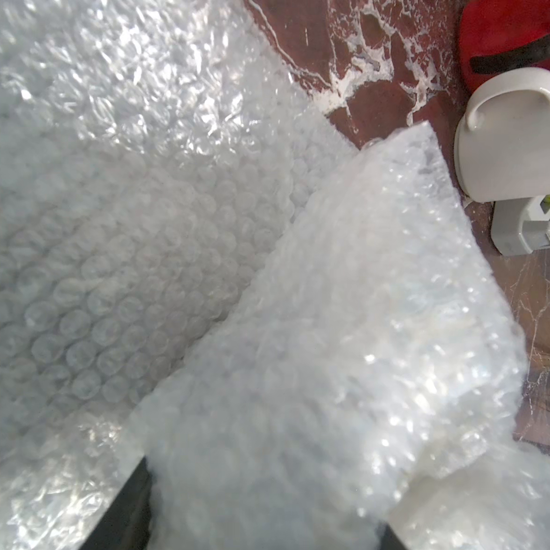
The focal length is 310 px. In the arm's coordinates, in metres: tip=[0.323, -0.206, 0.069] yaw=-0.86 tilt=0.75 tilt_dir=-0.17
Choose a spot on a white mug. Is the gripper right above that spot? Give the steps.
White mug: pixel (533, 129)
Where the gripper would land: (171, 401)
Gap right in the image ≈ 0.255 m
Gap up in the image ≈ 0.150 m
Image right, in the arm's axes = (cos(yaw), sin(yaw)) = (cos(-0.86), sin(-0.86)) = (0.652, -0.758)
Image up, in the arm's axes = (-sin(yaw), cos(yaw)) = (0.758, 0.652)
Move = gap right × image right + gap up × image up = 0.255 × (0.652, -0.758) + 0.150 × (0.758, 0.652) = (0.280, -0.095) m
Target = tip + move = (0.323, -0.206) + (0.280, -0.095) = (0.603, -0.301) m
Distance to move = √(0.280² + (-0.095)²) = 0.296 m
Lined up (within 0.02 m)? 0.296 ≥ 0.02, so no
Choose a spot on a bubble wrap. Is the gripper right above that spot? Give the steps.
Bubble wrap: pixel (60, 166)
Where the gripper would land: (171, 401)
Gap right in the image ≈ -0.041 m
Gap up in the image ≈ 0.086 m
Image right, in the arm's axes = (cos(yaw), sin(yaw)) = (cos(-0.86), sin(-0.86)) = (0.652, -0.758)
Image up, in the arm's axes = (-sin(yaw), cos(yaw)) = (0.758, 0.652)
Move = gap right × image right + gap up × image up = -0.041 × (0.652, -0.758) + 0.086 × (0.758, 0.652) = (0.038, 0.087) m
Target = tip + move = (0.323, -0.206) + (0.038, 0.087) = (0.361, -0.119) m
Distance to move = √(0.038² + 0.087²) = 0.095 m
Lined up (within 0.02 m)? 0.095 ≥ 0.02, so no
